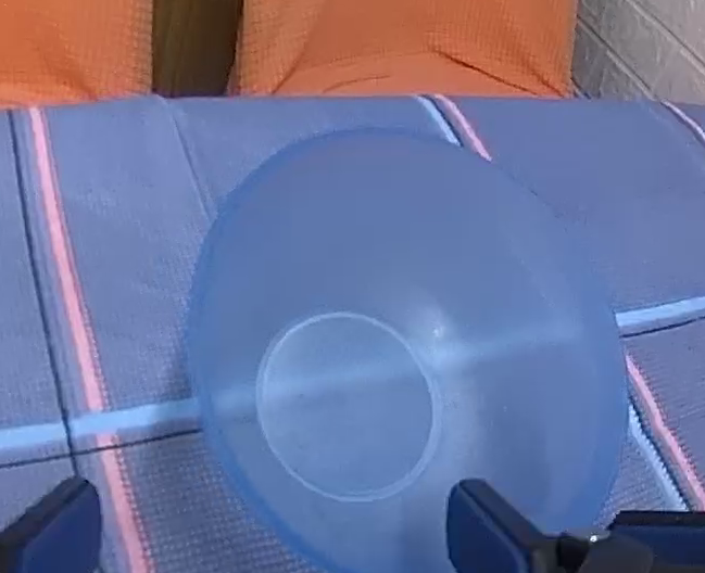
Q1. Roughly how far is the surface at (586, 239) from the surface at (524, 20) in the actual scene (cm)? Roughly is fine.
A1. Looks like 59 cm.

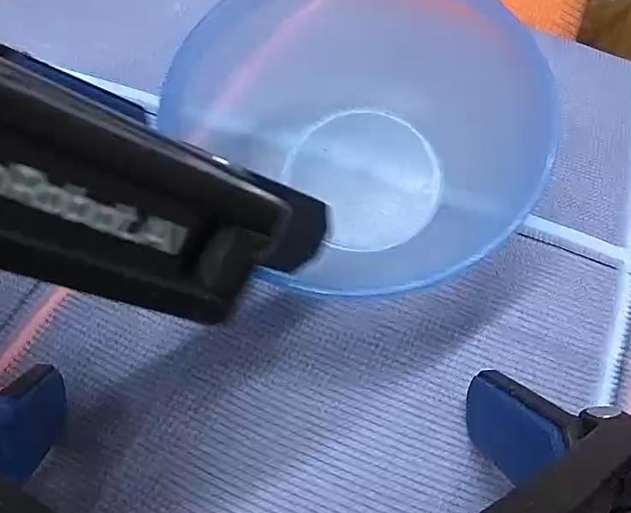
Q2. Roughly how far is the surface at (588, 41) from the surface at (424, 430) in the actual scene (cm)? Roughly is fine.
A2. Looks like 79 cm.

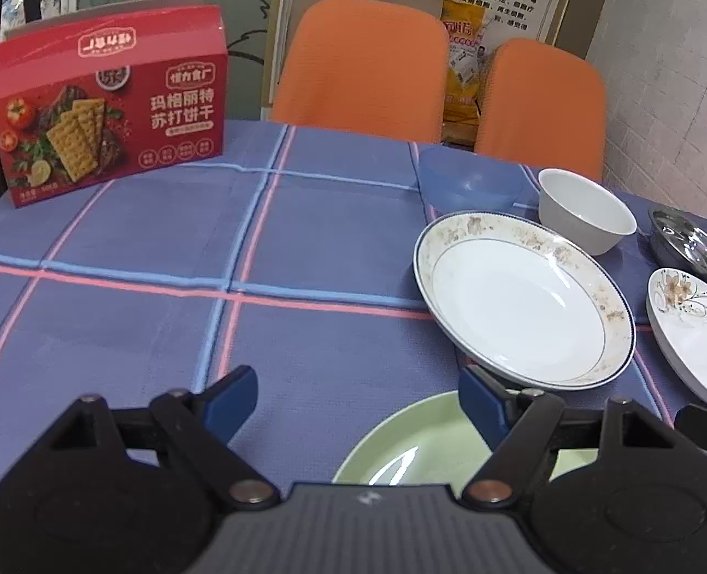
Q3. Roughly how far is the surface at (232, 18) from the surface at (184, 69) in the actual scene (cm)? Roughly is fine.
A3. Looks like 107 cm.

